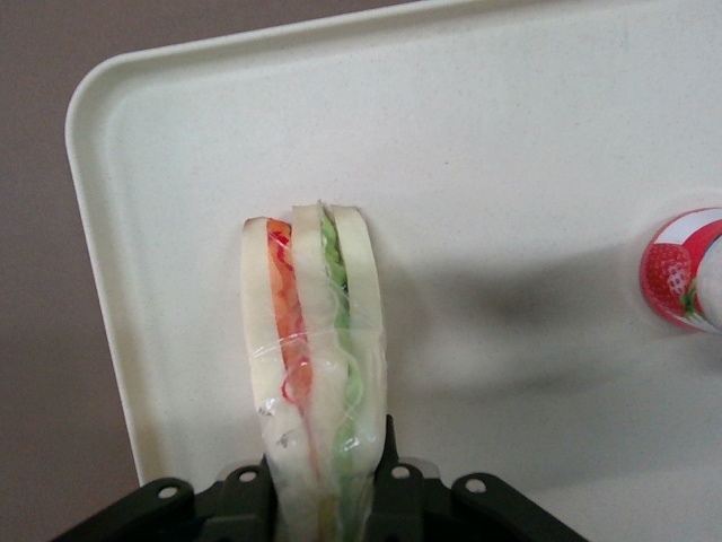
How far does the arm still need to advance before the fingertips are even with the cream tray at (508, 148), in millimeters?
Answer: 31 mm
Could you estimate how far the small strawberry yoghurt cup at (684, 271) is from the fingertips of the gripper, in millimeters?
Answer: 137 mm
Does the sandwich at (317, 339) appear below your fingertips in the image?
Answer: no
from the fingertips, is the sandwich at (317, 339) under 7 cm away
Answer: yes
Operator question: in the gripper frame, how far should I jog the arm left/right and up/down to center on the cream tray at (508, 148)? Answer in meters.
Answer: right 0.071 m; up 0.101 m
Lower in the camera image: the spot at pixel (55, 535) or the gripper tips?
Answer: the spot at pixel (55, 535)
